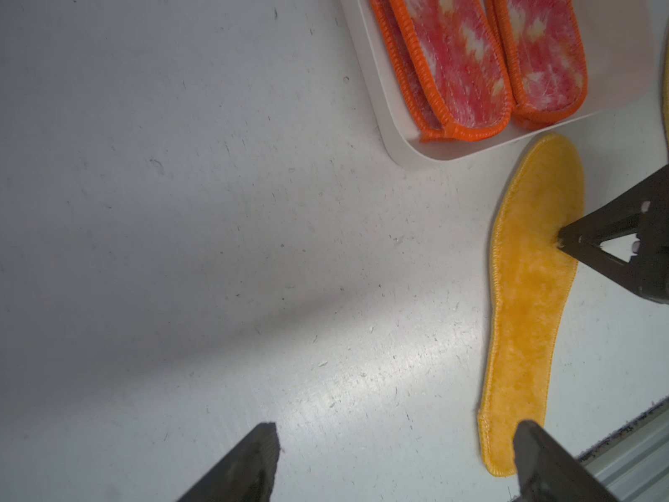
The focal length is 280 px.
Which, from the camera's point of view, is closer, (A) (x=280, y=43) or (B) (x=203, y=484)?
(B) (x=203, y=484)

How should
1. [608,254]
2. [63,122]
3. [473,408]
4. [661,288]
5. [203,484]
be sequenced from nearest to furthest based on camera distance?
[203,484], [661,288], [608,254], [63,122], [473,408]

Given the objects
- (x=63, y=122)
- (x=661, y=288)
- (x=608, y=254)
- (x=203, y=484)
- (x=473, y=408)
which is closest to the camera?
(x=203, y=484)

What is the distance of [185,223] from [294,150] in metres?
0.07

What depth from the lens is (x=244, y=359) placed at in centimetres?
17.9

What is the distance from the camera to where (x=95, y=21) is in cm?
17.3

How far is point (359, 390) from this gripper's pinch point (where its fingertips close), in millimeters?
101

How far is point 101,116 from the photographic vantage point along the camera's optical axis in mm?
173

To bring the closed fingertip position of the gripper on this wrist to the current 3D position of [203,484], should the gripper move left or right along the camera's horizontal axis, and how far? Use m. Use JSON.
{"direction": "left", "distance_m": 0.044}

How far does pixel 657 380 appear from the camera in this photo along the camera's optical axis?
209 mm

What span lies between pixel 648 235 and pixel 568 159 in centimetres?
9.6

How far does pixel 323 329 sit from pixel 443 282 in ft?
0.29

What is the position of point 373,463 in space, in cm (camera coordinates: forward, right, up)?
(18.9, 2.8, -14.0)

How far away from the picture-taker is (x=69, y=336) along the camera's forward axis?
17.1cm

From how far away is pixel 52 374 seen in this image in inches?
6.72

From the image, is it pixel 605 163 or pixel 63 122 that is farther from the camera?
pixel 605 163

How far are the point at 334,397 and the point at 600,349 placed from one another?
0.23 meters

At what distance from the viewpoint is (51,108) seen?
17.1cm

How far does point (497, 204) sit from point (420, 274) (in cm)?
7.7

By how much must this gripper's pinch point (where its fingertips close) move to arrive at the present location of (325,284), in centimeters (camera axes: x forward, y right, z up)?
(9.2, -2.0, 3.4)

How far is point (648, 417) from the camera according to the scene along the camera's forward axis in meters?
0.21

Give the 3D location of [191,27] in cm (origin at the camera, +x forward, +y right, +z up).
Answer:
(17.7, -7.6, 11.5)

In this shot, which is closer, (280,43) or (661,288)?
(661,288)

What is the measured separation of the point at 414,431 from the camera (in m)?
0.19

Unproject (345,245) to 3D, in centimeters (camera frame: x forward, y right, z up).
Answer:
(18.5, 0.9, 0.3)

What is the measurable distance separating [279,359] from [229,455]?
0.357 feet

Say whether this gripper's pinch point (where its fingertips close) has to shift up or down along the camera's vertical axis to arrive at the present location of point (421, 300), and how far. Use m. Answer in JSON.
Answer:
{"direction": "up", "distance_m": 0.022}
